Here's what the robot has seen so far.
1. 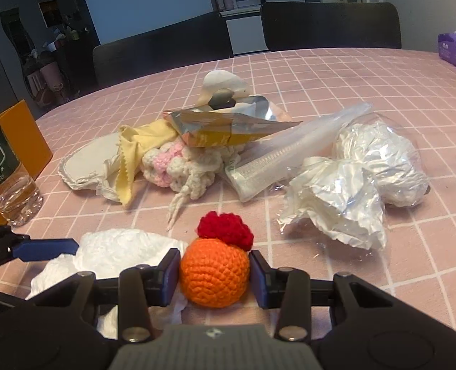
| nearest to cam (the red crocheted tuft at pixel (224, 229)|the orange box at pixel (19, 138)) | The red crocheted tuft |
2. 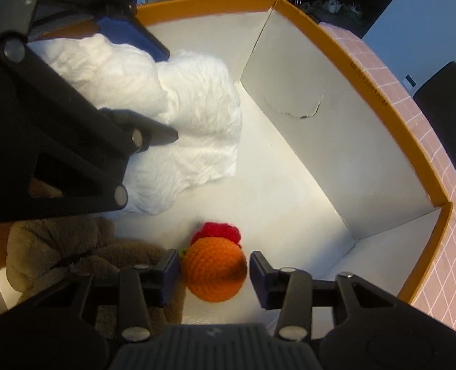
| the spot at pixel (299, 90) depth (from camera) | 20.0 centimeters |
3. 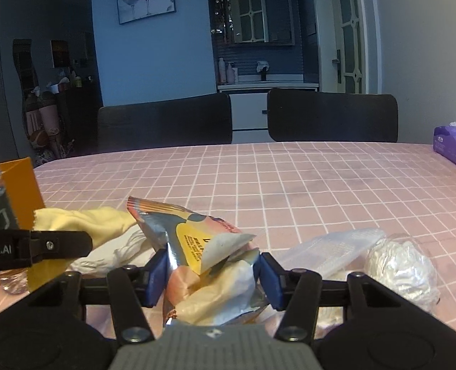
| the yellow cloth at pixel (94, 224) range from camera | 17.9 centimeters |
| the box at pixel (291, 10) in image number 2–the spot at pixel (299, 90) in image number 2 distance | 6.5 centimeters |
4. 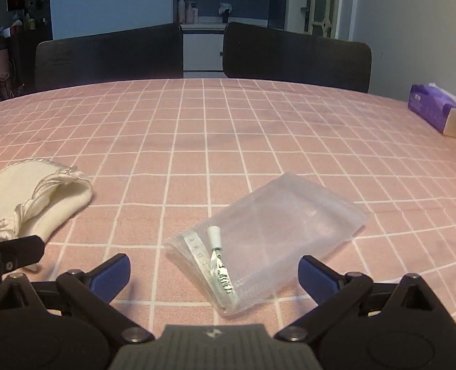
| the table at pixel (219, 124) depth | 35.1 centimeters |
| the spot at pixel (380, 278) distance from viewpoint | 16.6 centimeters |
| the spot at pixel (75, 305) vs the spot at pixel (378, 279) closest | The spot at pixel (75, 305) |
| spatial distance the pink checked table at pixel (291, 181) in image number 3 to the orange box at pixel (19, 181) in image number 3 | 43.0 centimeters |
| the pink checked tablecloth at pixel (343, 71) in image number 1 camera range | 40.9 centimeters |
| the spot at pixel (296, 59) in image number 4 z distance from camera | 57.9 centimeters |
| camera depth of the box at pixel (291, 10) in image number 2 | 16.3 centimeters |
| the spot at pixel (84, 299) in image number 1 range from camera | 7.2 centimeters |
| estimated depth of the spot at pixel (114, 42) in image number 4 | 52.6 centimeters |
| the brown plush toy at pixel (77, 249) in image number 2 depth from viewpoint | 12.4 centimeters |
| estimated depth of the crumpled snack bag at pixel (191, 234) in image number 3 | 14.4 centimeters |
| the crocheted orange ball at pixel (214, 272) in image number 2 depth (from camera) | 13.0 centimeters |
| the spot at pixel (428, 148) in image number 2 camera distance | 35.3 centimeters |
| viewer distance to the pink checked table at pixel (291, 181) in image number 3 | 44.2 centimeters |
